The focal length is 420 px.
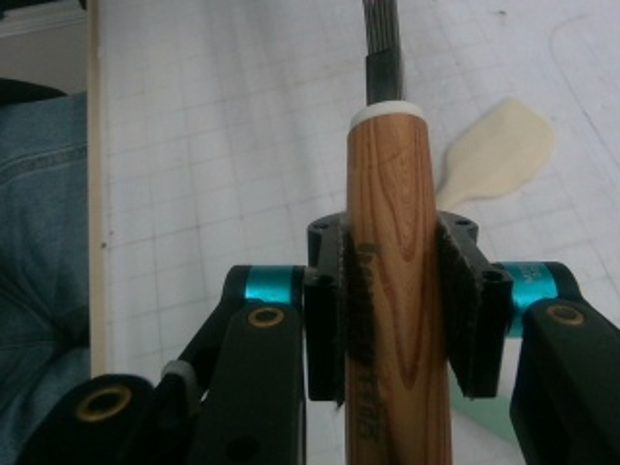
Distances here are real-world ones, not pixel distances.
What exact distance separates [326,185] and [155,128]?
109mm

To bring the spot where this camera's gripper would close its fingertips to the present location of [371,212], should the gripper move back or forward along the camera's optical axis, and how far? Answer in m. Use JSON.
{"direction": "back", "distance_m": 0.026}

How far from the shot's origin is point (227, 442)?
4.7cm

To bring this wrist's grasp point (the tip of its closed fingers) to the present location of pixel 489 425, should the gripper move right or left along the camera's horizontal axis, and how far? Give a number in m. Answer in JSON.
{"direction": "right", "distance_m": 0.054}

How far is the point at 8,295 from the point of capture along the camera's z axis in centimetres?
34.2

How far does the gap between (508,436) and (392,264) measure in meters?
0.13

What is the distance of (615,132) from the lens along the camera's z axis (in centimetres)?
21.6

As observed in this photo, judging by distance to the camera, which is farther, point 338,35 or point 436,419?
point 338,35

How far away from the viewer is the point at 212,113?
25.4 centimetres

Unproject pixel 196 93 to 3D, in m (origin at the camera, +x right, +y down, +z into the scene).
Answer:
(-0.068, -0.084, 0.261)

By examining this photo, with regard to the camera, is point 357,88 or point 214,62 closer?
point 357,88

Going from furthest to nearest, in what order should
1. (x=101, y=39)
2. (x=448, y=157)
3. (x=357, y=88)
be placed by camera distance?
1. (x=101, y=39)
2. (x=357, y=88)
3. (x=448, y=157)

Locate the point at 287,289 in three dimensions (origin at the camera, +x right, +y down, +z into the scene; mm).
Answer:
(-4, 10, 77)

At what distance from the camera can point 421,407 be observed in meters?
0.07

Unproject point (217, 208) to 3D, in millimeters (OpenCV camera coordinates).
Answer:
(-48, -13, 229)

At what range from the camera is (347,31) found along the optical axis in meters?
0.27

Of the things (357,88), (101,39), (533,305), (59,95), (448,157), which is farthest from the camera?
(59,95)

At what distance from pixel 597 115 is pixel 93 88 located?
0.30m

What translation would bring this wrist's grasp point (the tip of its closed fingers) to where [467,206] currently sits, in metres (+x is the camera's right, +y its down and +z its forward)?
(0.063, -0.020, 0.100)

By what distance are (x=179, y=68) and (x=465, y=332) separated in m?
0.26

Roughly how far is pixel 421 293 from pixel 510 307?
0.054 ft

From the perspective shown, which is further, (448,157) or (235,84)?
(235,84)

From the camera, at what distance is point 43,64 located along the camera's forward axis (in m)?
1.23

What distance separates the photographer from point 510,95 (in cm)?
23.4

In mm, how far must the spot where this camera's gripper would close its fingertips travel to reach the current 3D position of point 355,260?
28

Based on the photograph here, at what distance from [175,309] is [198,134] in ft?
0.33

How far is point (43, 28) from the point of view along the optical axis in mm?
1290
